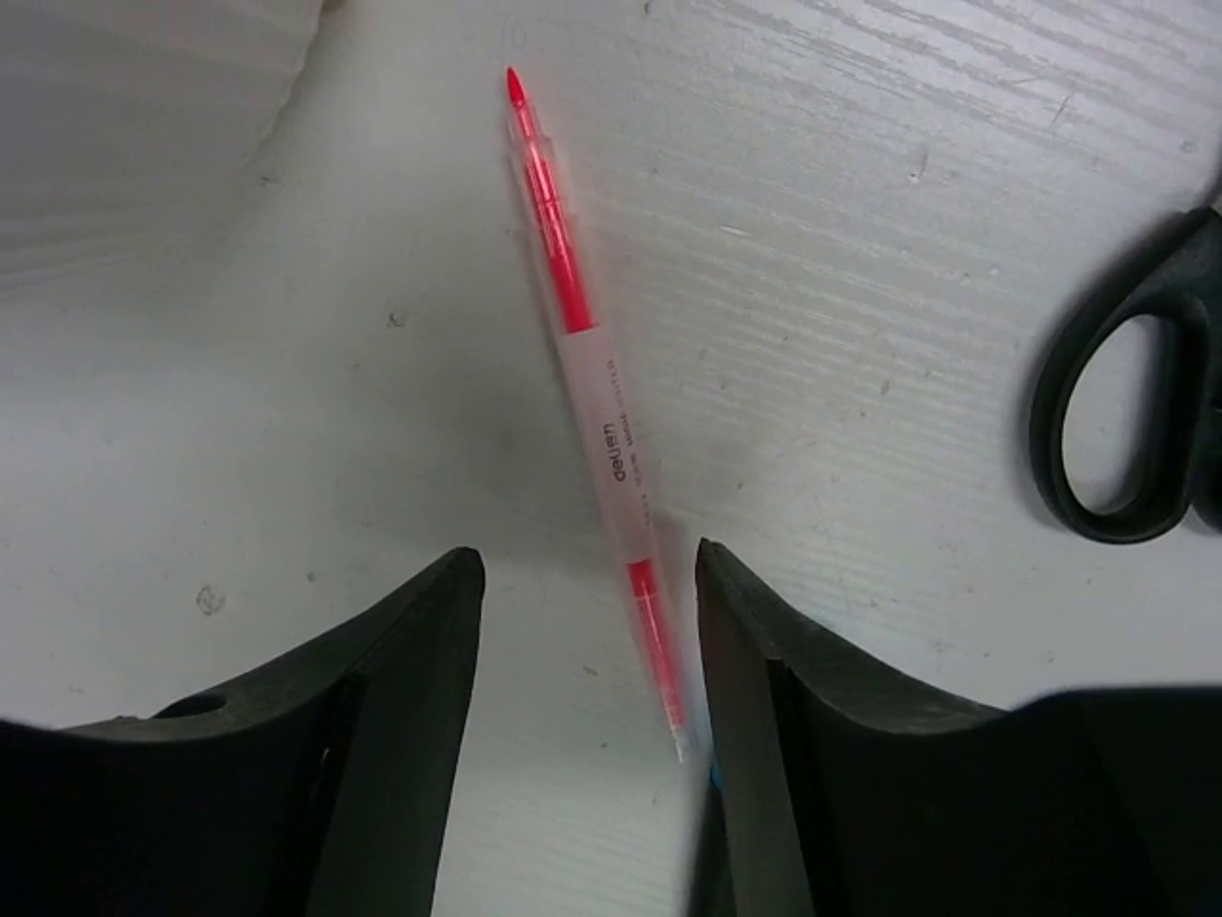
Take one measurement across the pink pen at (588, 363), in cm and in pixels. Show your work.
Physical span ~ 14.7 cm
Edge pixels: (518, 79), (685, 748)
Span in pixels = sqrt((685 - 518)**2 + (748 - 79)**2) = 690 px
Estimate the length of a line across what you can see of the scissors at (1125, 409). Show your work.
Physical span ~ 5.3 cm
Edge pixels: (1125, 260), (1125, 543)
Span in pixels = 543 - 260 = 283 px
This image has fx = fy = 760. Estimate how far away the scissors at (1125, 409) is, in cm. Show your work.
Distance from the camera = focal length * physical span / span in pixels = 760 * 5.3 / 283 = 14.2 cm
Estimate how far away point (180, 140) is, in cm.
9.4
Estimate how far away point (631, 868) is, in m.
0.196
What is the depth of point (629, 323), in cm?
14.5
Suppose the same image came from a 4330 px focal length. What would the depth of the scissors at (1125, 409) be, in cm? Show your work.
Distance from the camera = focal length * physical span / span in pixels = 4330 * 5.3 / 283 = 81.1 cm
